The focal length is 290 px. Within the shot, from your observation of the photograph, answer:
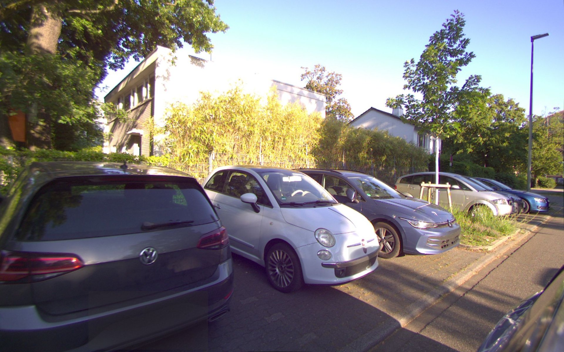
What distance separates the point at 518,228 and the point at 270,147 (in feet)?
25.2

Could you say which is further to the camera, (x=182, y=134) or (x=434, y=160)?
(x=434, y=160)

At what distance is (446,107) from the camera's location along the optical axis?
8522 millimetres

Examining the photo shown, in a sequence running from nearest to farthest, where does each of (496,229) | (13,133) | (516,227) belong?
(496,229) → (516,227) → (13,133)

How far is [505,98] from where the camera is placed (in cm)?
3972

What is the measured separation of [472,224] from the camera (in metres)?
7.24

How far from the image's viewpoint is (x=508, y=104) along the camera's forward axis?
38.8 metres

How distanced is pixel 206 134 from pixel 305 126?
5.04 m

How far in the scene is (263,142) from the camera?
10.3 m

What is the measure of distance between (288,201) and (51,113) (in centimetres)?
715

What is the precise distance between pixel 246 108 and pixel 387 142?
355 inches

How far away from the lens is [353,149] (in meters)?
14.1

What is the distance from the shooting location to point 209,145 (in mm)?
9151

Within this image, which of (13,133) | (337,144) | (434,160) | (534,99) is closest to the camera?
(13,133)

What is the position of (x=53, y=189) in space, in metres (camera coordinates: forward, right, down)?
(1.82, -1.40, 0.10)

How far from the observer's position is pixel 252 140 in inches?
402

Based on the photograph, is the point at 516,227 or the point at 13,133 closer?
the point at 516,227

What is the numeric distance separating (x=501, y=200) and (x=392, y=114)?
22162 millimetres

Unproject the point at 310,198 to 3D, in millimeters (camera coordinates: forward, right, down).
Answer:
(4249, 462, 364)

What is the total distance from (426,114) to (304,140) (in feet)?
15.5

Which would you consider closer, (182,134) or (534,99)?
(182,134)

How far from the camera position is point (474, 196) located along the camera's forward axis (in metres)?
9.40

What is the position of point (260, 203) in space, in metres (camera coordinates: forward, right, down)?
(3.99, -0.24, 0.41)
